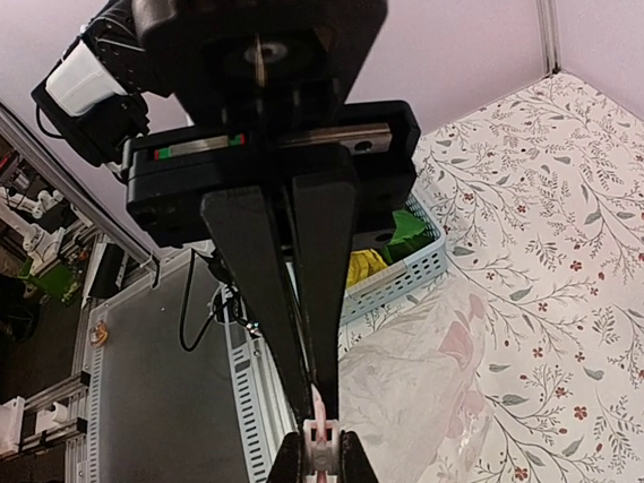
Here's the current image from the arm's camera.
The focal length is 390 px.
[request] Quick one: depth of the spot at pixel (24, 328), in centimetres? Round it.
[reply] 252cm
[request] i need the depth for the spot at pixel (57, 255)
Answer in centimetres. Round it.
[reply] 109cm
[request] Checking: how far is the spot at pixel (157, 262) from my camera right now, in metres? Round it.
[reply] 0.81m
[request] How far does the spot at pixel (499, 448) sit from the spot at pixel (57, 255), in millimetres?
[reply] 1330mm
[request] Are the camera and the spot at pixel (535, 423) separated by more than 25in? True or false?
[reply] false
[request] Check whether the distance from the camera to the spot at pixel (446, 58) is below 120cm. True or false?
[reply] true
